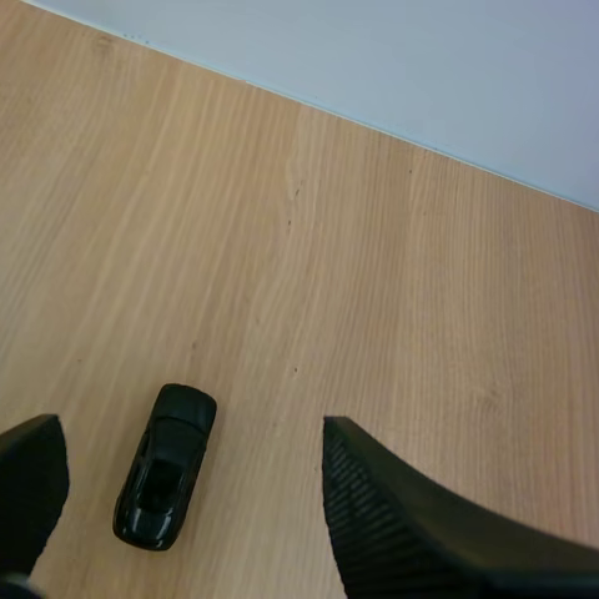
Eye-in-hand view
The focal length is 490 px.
**Would you mind estimating how wide the car at pixel column 167, row 464 is? [mm] Digits only.**
26

**what length is the car at pixel column 167, row 464
[mm] Digits only.**
66

